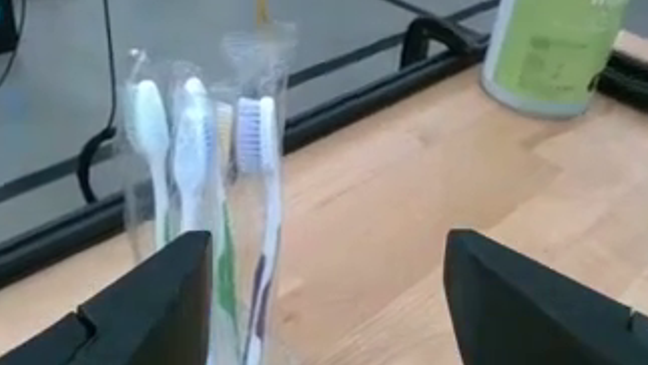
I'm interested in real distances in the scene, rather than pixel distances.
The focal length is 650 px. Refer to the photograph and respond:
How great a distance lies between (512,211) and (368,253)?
0.420 ft

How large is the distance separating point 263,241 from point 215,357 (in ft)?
0.17

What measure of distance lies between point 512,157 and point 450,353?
22.7cm

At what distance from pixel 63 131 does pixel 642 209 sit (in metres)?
1.80

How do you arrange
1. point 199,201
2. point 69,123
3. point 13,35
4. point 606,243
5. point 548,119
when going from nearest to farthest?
1. point 199,201
2. point 606,243
3. point 548,119
4. point 69,123
5. point 13,35

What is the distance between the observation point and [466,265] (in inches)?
3.93

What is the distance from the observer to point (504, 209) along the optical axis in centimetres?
51.2

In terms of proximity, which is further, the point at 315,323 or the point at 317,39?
the point at 317,39

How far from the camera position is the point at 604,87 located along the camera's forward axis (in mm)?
678

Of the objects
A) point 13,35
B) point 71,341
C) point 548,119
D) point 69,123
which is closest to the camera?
point 71,341

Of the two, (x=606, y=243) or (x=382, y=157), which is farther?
(x=382, y=157)

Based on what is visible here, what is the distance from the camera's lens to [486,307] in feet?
0.30

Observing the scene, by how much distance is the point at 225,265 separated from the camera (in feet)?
0.88

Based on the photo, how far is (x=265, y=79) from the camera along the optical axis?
0.822ft

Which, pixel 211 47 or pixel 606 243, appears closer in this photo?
pixel 606 243

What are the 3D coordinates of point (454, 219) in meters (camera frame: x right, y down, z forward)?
(0.095, 0.027, 0.497)

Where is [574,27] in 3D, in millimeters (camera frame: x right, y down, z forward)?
(213, -134, 568)

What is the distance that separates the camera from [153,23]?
2617mm

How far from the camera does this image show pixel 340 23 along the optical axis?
2765 mm

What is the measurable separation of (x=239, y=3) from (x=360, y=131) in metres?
2.45

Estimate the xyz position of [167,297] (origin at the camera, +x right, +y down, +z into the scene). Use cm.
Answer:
(-1.9, 1.4, 7.8)

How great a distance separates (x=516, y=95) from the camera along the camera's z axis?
2.044ft

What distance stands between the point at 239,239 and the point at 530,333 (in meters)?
0.20
